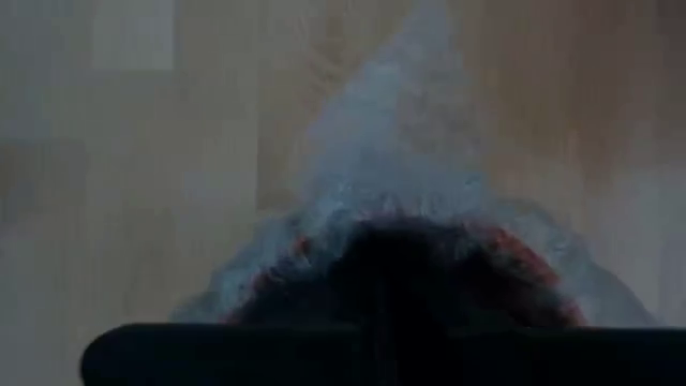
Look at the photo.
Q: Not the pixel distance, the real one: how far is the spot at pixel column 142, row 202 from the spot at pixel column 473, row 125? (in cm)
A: ~15.8cm
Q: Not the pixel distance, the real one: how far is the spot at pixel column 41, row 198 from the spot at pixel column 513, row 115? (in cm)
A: ~22.3cm
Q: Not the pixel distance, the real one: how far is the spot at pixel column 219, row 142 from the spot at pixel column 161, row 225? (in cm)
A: ~4.6cm
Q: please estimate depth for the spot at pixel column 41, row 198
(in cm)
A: Around 15.5cm.
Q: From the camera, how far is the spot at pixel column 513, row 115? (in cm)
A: 16.9cm or so.
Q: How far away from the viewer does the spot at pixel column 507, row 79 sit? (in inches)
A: 6.6in, roughly.
